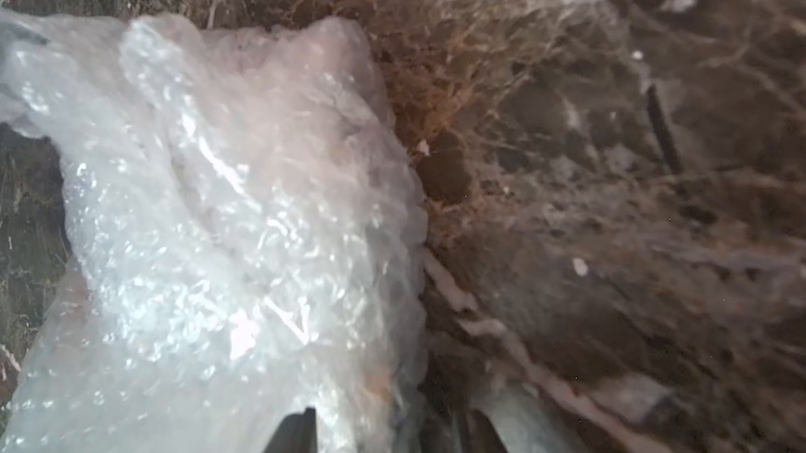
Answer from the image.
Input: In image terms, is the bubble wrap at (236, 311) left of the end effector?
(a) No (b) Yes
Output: b
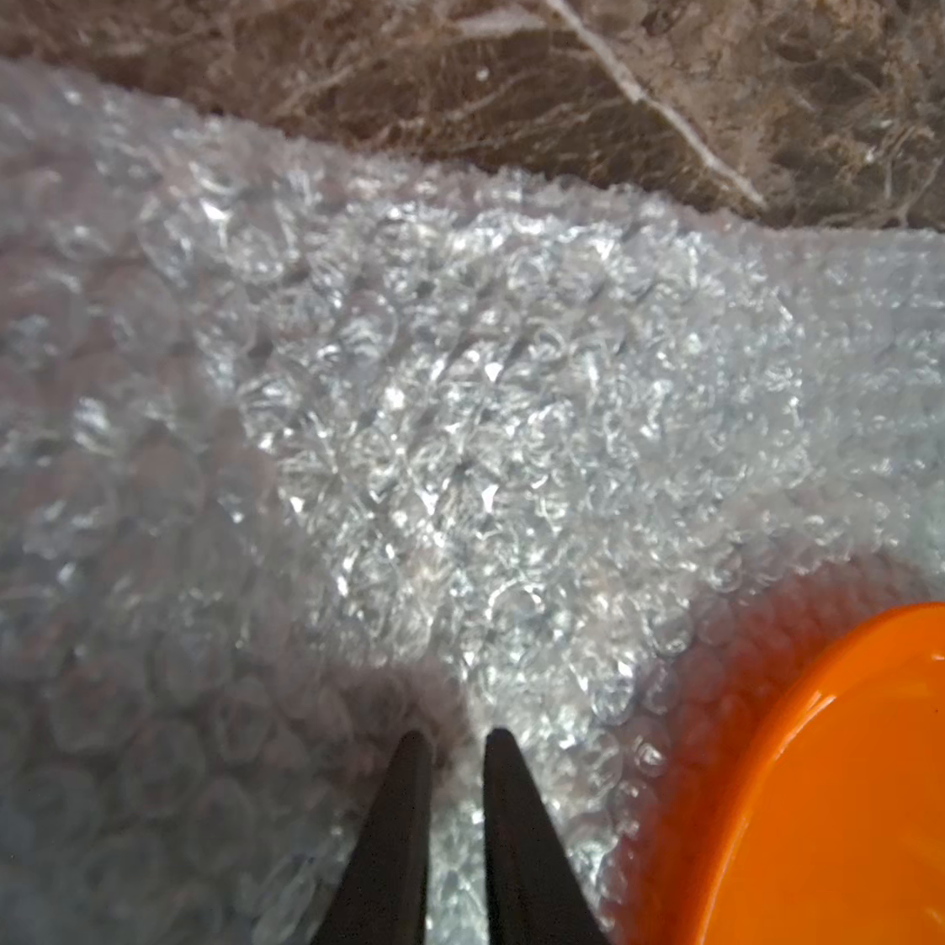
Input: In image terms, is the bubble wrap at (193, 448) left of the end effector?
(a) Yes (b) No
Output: a
